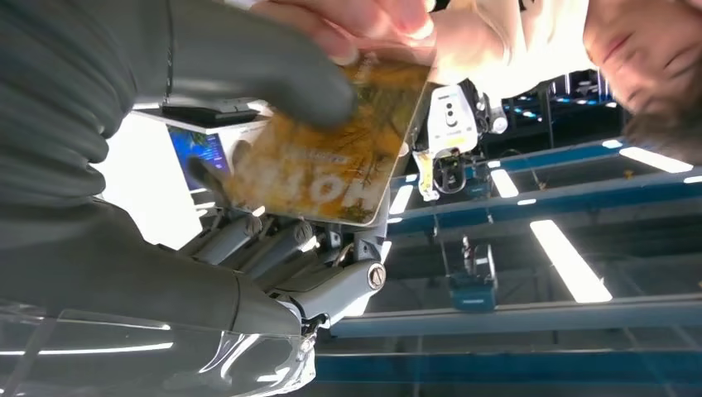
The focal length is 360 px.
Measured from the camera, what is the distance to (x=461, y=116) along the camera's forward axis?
6.610ft

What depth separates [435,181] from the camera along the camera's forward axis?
222.6 centimetres

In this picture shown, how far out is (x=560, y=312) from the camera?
7.615ft

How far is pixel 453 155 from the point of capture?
84.93 inches
